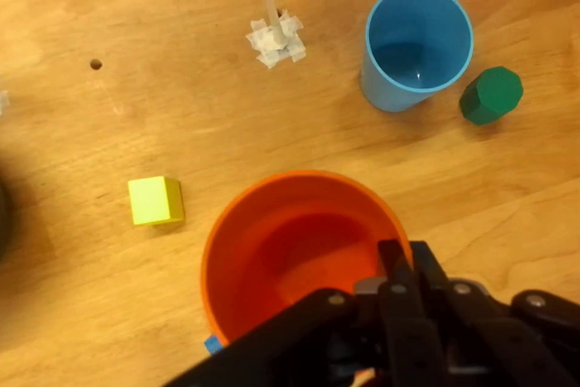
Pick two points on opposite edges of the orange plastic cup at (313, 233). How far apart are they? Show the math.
Actual size ≈ 7.3 cm
Edges: (201, 281), (385, 203)
Size in pixels = √((385 - 201)² + (281 - 203)²) = 200 px
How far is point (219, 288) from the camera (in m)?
0.167
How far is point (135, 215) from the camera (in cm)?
34.2
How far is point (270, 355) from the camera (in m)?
0.097
